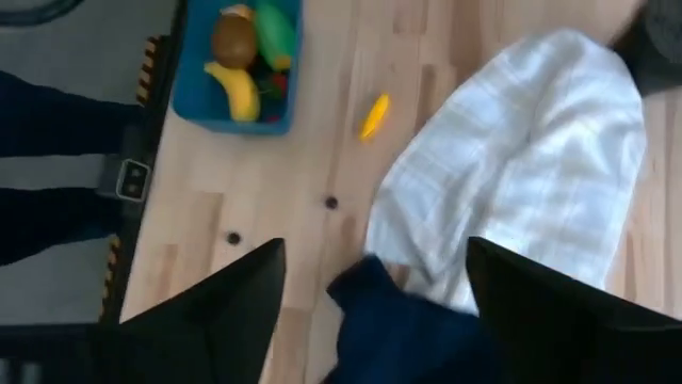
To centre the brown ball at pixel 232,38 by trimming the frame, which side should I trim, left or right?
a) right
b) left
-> a
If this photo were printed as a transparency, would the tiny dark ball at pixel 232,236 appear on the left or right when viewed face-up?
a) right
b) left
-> b
